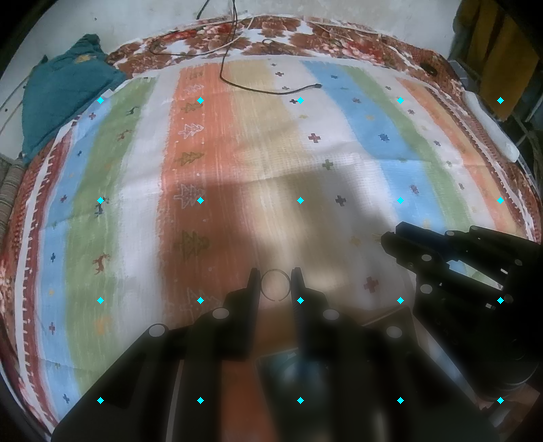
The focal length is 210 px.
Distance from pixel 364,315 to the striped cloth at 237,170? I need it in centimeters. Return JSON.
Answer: {"value_cm": 23.7}
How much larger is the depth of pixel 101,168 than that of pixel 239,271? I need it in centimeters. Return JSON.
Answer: {"value_cm": 3.9}
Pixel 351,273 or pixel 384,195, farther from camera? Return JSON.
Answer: {"value": "pixel 384,195"}
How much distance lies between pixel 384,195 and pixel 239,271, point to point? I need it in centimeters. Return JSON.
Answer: {"value_cm": 22.0}
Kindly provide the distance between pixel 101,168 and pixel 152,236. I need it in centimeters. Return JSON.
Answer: {"value_cm": 18.6}
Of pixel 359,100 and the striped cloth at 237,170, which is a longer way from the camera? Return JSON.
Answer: {"value": "pixel 359,100"}
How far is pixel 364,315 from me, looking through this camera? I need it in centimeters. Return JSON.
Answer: {"value_cm": 20.3}
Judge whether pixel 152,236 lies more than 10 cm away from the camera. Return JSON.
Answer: {"value": true}
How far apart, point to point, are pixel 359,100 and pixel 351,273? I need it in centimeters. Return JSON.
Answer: {"value_cm": 37.2}
